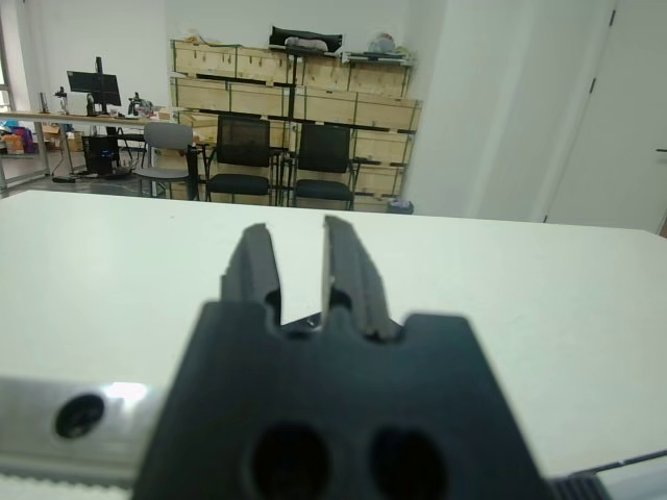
What's the straight distance from pixel <98, 261> over to pixel <655, 288>?
(A) 0.18 m
(B) 0.36 m
(C) 0.73 m
(D) 0.09 m
(C) 0.73 m
From this vantage point, how far off is pixel <655, 288>?
(A) 0.22 m
(B) 1.46 m
(C) 0.78 m
(D) 0.41 m
(D) 0.41 m
When you look at this picture and think about how far things are from the camera, which would you say is nearer, pixel <650, 393> or pixel <276, 95>?
(A) pixel <276, 95>
(B) pixel <650, 393>
(B) pixel <650, 393>
